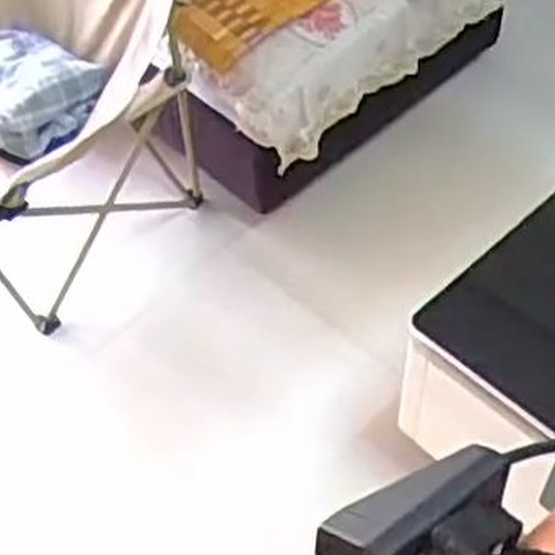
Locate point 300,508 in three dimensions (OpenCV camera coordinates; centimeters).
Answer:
(4.6, 48.3, 197.1)

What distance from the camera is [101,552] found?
192.1 centimetres

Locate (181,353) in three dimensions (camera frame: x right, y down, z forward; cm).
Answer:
(-19.5, 15.5, 188.7)

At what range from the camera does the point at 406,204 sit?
6.678ft

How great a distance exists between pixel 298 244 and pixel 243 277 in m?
0.13

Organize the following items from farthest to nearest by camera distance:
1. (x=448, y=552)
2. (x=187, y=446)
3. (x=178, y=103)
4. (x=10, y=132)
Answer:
(x=187, y=446) > (x=178, y=103) > (x=10, y=132) > (x=448, y=552)

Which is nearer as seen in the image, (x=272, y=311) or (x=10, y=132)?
(x=10, y=132)

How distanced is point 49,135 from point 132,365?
1.641ft

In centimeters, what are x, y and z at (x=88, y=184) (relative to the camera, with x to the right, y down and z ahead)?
(-35.5, -17.5, 172.8)

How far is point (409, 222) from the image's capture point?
2.05 m

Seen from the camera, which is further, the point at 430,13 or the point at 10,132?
the point at 430,13

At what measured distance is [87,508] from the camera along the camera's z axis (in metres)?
1.91

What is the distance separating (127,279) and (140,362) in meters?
0.18

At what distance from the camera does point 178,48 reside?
1674 mm

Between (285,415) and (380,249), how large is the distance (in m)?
0.41

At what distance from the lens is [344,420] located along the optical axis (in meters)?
1.95

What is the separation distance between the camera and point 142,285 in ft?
5.99

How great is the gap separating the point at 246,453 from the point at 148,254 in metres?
0.47

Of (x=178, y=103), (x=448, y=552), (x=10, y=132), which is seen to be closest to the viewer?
(x=448, y=552)

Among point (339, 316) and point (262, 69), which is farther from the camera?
point (339, 316)

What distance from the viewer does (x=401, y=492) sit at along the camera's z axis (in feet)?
1.08

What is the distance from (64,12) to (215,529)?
1.10 metres

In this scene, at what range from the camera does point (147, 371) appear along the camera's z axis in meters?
1.89
